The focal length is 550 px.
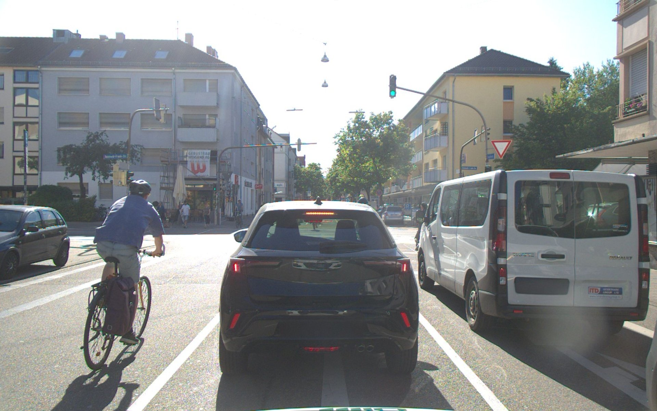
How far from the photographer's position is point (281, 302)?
458 centimetres

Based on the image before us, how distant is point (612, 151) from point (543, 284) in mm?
10856

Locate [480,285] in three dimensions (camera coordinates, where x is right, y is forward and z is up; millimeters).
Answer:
(1836, 6935, -990)

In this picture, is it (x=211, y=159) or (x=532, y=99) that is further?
(x=211, y=159)

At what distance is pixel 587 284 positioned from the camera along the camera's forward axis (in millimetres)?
6244

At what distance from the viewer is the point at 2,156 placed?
4683 cm

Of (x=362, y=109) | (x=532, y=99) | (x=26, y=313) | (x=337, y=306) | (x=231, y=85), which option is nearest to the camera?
(x=337, y=306)

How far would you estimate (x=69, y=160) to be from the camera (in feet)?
124

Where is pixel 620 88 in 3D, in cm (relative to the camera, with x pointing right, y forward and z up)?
(807, 1554, 305)

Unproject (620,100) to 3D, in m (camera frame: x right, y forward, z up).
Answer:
(8.05, 15.52, 2.72)

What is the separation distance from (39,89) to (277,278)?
1955 inches

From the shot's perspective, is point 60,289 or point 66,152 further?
point 66,152

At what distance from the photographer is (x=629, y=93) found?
15399mm

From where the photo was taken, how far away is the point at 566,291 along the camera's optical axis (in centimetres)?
621

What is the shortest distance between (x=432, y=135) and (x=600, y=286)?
163 ft

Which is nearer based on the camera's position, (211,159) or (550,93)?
(550,93)

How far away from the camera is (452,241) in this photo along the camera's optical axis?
8.20 m

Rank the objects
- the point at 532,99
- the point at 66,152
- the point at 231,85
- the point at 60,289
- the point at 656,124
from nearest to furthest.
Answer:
1. the point at 60,289
2. the point at 656,124
3. the point at 66,152
4. the point at 532,99
5. the point at 231,85

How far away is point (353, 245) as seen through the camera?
4.66 meters

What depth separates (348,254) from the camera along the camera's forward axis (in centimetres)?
460

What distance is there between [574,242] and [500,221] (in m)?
0.85

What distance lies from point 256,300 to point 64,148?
124 feet

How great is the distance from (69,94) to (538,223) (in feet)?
158
